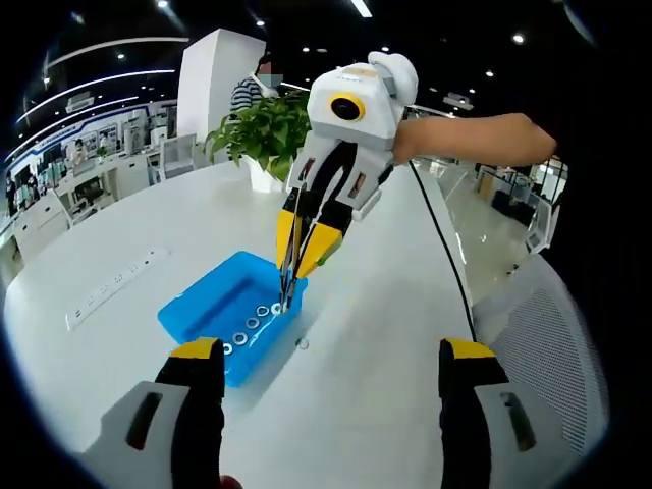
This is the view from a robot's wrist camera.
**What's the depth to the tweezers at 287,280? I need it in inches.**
6.7 in.

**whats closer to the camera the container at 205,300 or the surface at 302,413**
The nearer one is the surface at 302,413.

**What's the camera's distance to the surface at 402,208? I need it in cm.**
Somewhere near 69.7 cm.

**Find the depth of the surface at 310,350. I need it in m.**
It's 0.239 m away.

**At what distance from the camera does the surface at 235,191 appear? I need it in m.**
Approximately 0.672 m.

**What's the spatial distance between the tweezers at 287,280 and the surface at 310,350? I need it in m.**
Around 0.121 m.

